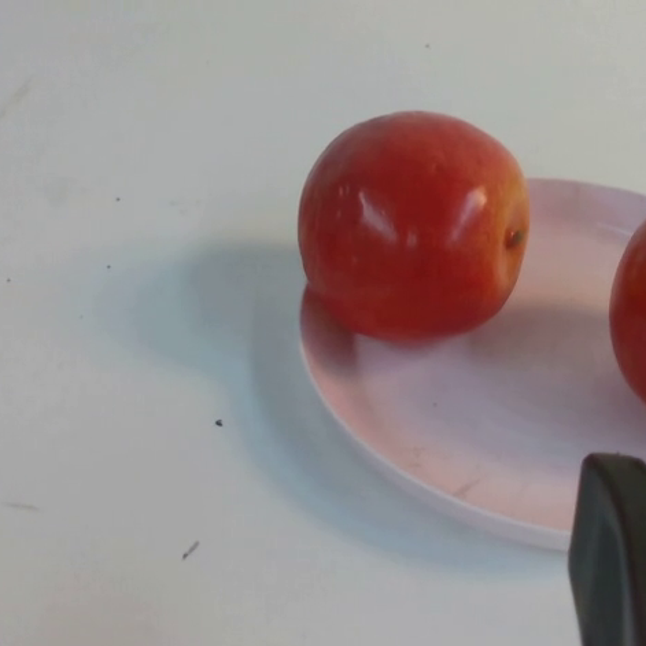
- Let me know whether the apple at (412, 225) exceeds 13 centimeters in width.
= No
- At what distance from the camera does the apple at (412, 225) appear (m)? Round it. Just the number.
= 0.25
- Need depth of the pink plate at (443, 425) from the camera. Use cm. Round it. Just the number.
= 27
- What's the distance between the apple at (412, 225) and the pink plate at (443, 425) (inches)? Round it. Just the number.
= 3
